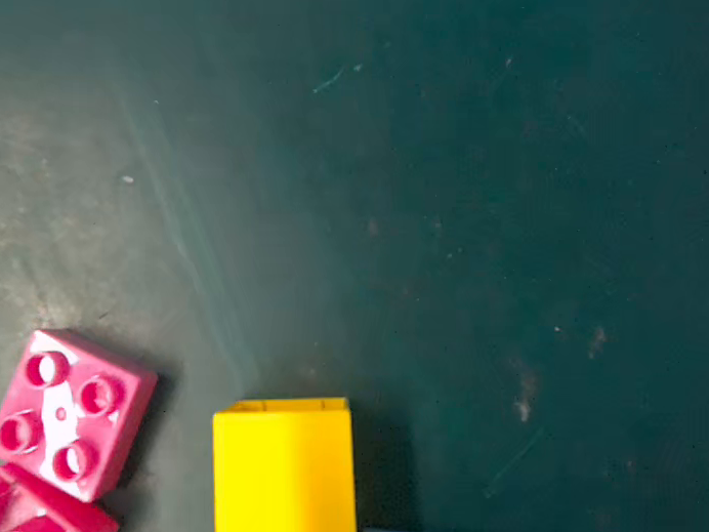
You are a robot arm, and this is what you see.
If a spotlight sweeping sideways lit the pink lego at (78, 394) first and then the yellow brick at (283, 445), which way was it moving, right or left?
right
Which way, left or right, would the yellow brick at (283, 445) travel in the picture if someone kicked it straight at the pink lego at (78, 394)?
left
